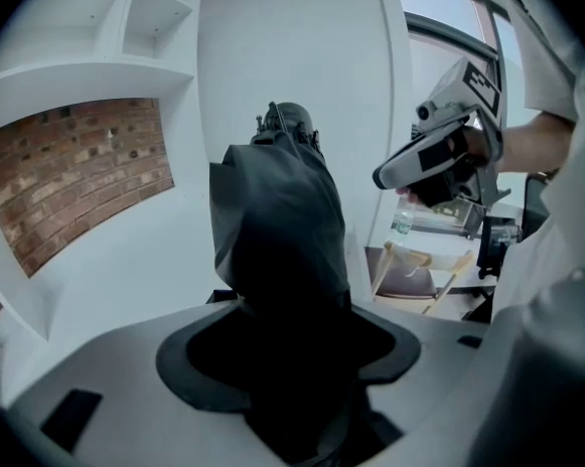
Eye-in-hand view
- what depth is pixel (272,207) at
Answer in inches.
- 2.6 in
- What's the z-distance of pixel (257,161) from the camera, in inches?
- 2.8 in
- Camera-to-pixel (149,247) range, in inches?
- 13.2 in
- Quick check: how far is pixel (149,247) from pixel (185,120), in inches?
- 19.1 in
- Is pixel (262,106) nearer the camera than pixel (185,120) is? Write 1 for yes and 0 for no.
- 0
